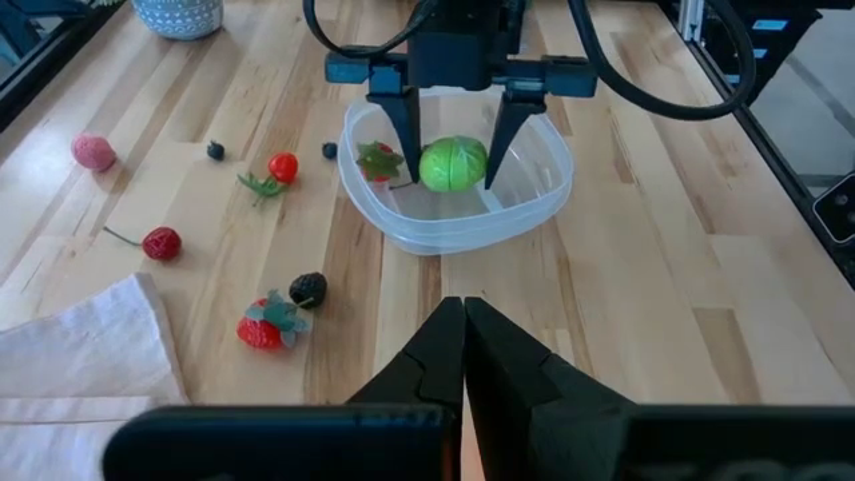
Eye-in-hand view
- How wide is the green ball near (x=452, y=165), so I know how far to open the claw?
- About 4.8cm
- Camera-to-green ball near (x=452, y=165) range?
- About 31.1cm
